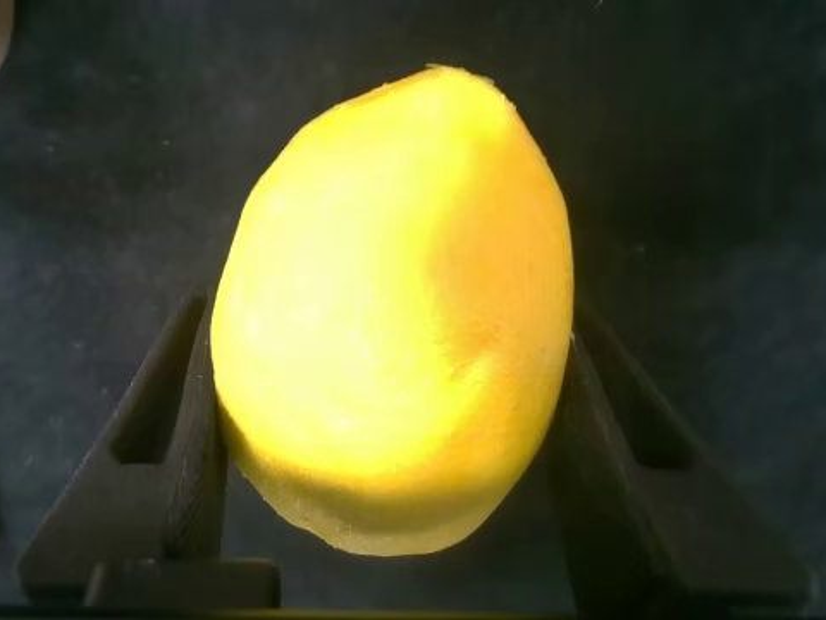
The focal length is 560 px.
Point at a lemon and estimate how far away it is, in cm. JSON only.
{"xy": [391, 310], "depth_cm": 8.2}
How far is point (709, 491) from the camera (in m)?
0.08
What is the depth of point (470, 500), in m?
0.10
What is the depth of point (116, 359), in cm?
15.6
